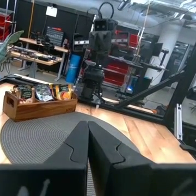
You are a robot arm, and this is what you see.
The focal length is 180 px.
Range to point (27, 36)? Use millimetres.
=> 4506 mm
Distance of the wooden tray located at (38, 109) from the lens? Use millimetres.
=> 500 mm
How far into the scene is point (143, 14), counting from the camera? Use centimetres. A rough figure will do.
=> 470 cm
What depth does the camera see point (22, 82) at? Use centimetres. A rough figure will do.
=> 74 cm
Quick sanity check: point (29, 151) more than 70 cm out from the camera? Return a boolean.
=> false
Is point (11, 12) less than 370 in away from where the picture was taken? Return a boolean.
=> true
